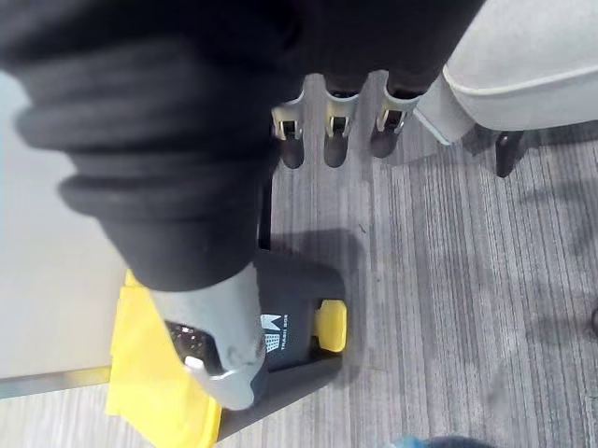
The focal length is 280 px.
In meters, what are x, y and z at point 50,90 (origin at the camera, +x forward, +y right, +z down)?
(0.037, -0.032, -0.019)

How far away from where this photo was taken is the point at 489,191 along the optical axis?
1.837ft

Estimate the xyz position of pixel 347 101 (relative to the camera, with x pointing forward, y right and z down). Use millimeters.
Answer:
(122, 24, -57)

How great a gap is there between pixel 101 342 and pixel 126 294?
114mm

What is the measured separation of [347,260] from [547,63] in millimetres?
550

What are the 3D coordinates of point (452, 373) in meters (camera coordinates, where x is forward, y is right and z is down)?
(0.546, 0.314, 0.273)

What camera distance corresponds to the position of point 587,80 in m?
0.25

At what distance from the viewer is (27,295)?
502 millimetres

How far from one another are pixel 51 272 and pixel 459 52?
71.6 centimetres

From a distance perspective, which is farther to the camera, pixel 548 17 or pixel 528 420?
pixel 528 420

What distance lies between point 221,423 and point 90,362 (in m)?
0.34

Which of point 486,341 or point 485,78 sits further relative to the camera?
point 486,341

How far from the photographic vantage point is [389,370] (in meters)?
0.62

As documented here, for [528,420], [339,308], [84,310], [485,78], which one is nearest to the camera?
[485,78]

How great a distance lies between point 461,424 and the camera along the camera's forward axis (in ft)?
1.72

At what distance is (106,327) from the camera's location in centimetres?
58.1

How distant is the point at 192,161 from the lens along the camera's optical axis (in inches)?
1.69

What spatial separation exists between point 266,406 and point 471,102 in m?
0.54

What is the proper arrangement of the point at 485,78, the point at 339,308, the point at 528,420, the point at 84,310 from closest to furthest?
the point at 485,78 < the point at 528,420 < the point at 84,310 < the point at 339,308

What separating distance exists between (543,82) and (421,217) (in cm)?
39.4

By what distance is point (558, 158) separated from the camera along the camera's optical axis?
1.635 feet

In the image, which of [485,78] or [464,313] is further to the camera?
[464,313]

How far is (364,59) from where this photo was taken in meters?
0.06
